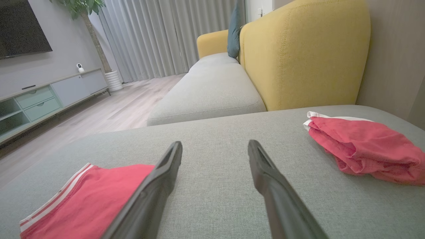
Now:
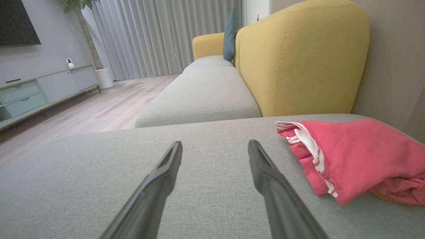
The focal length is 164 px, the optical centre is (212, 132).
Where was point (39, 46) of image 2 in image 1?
[50, 53]
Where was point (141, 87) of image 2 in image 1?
[148, 88]
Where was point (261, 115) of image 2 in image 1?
[266, 109]
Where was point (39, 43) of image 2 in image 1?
[50, 50]
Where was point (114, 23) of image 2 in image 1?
[120, 26]
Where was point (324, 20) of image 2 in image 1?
[324, 15]
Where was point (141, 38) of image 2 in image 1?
[147, 40]
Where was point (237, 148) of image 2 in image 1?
[243, 140]
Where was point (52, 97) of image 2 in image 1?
[66, 101]
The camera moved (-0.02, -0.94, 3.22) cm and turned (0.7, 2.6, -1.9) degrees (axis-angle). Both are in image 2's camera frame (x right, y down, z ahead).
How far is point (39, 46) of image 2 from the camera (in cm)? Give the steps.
Same point in image 1: (50, 53)
Lens distortion: too large to triangulate
Depth by eye ≈ 217.8 cm
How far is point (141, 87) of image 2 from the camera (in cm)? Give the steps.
Same point in image 1: (148, 88)
Lens distortion: small
Without the rotation = (148, 88) rotated by (-0.7, -2.6, 1.9) degrees = (141, 87)
Disparity in x = 141 - 141 = 0 px, too small to triangulate
Depth by eye ≈ 286.9 cm
